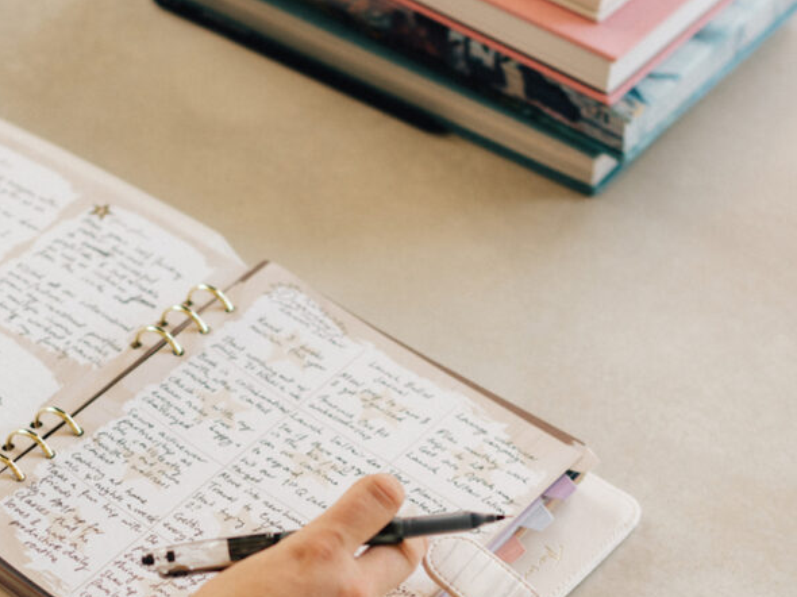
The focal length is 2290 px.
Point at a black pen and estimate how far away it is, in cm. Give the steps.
Position in the image: (265, 539)
Opposite edges: (142, 562), (503, 515)
Apparent size = sqrt((503 - 142)^2 + (562 - 515)^2) = 364 px
Physical size: about 13.8 cm
Distance from the camera = focal length * physical size / apparent size = 2290 * 13.8 / 364 = 86.8 cm
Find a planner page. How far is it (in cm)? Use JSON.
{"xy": [249, 457], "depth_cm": 90.5}
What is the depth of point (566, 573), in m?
0.888
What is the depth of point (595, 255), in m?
1.027
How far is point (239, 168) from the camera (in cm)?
106.6
